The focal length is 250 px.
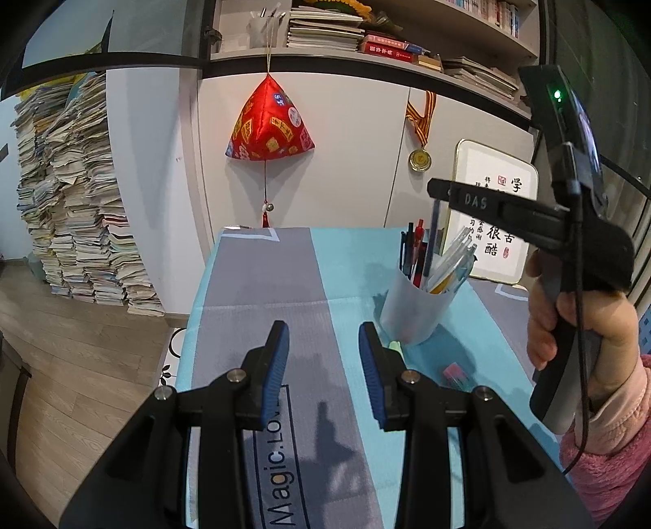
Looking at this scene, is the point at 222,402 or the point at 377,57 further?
the point at 377,57

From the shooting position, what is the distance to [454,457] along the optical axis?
0.169 m

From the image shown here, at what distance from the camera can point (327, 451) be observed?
18.3 centimetres

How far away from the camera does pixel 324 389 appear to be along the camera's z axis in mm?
235

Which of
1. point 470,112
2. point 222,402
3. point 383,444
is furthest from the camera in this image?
point 470,112

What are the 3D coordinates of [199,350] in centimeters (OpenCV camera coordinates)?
(-14.7, 9.7, 25.0)

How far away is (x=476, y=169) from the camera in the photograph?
1.163ft

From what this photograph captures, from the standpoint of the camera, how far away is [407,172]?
0.637 metres

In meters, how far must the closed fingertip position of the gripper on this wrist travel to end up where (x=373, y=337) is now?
0.036

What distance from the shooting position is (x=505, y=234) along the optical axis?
0.371m

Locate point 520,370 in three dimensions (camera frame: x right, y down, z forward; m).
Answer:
(0.270, 0.146, 0.248)

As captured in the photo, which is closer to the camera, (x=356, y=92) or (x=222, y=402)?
(x=222, y=402)

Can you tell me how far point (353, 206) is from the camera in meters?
0.689

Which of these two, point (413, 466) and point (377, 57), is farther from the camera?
point (377, 57)

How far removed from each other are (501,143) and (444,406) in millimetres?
854

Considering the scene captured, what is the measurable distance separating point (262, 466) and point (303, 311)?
0.195 metres

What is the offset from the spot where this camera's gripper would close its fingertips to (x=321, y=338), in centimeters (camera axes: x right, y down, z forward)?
(-0.7, 5.1, 15.5)

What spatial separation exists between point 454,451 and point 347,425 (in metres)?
0.118

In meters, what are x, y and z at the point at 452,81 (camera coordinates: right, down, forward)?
(0.342, -0.501, 0.477)

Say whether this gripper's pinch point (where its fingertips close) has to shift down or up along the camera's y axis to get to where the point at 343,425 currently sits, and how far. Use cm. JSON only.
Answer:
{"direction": "down", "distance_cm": 11.9}

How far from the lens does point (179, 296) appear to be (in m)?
0.748

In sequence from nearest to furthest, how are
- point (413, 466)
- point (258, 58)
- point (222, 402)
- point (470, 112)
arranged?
1. point (413, 466)
2. point (222, 402)
3. point (258, 58)
4. point (470, 112)

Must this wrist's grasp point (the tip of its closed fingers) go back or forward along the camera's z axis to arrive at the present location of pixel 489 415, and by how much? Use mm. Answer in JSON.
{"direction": "back", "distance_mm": 81}

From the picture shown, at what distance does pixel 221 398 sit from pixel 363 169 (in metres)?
0.644

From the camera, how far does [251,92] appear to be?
45.9 cm

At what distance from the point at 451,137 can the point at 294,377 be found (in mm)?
697

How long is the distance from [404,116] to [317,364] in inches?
23.53
